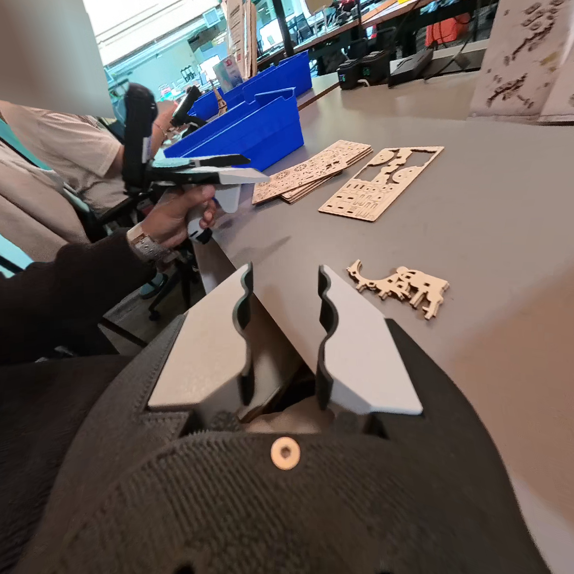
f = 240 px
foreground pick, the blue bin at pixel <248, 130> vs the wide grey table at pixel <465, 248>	the wide grey table
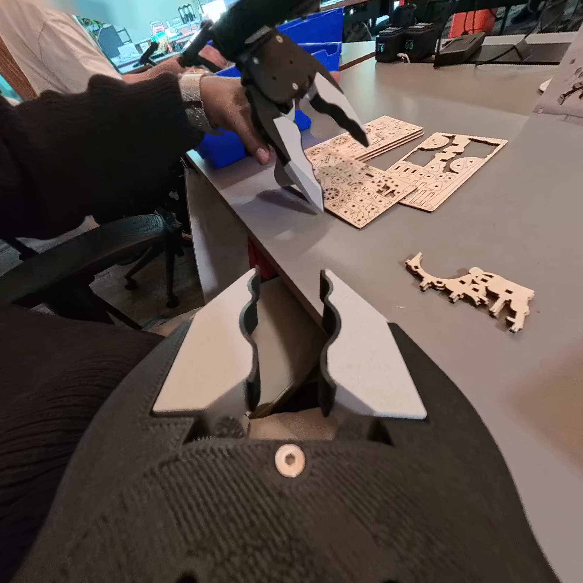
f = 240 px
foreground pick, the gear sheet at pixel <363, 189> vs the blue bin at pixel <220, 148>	the gear sheet
